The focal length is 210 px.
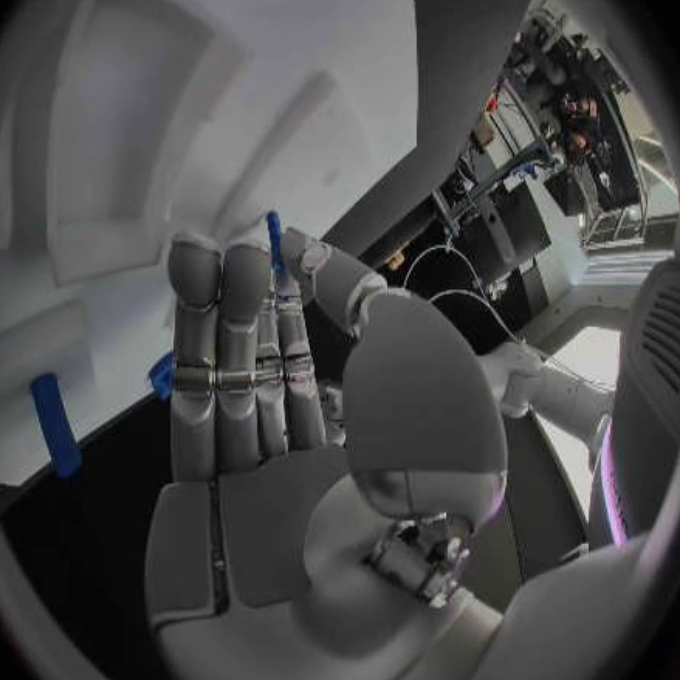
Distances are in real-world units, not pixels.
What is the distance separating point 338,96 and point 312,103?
0.050ft

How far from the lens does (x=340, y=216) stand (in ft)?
0.717

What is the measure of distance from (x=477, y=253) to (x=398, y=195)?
3.033ft

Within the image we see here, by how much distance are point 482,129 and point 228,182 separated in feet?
4.163

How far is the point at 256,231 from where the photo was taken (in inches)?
4.88

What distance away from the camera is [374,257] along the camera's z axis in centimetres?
126.9

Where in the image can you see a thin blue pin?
(273, 240)

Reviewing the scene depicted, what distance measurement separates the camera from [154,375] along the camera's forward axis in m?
0.167

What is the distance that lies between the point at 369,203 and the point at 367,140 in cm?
15.4

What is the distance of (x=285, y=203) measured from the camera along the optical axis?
12.2 cm

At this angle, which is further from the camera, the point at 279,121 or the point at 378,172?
the point at 378,172

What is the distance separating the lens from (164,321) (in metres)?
0.128

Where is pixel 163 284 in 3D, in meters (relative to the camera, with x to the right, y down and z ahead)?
(-0.108, -0.026, 0.096)

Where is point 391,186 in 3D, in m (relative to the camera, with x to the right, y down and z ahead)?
(0.075, -0.171, 0.257)

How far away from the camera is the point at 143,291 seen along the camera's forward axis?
0.086 m

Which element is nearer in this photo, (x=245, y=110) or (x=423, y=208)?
(x=245, y=110)

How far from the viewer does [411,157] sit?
0.205 metres

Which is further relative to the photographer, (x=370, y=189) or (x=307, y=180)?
(x=370, y=189)
